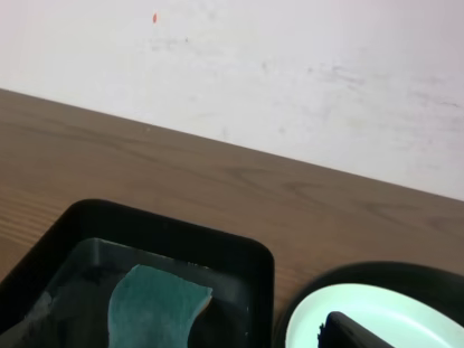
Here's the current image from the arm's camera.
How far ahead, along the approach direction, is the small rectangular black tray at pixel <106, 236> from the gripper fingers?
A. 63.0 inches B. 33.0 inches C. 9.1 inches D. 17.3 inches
C
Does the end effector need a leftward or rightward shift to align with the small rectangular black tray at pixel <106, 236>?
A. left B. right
A
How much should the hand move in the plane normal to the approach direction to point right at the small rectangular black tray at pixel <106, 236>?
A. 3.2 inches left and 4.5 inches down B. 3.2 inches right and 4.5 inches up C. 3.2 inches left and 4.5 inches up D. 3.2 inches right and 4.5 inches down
A
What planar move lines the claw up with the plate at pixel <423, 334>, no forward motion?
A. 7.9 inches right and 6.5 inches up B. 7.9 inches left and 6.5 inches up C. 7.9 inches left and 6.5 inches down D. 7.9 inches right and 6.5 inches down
D
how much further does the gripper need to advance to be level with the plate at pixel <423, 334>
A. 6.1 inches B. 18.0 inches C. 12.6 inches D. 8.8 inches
A
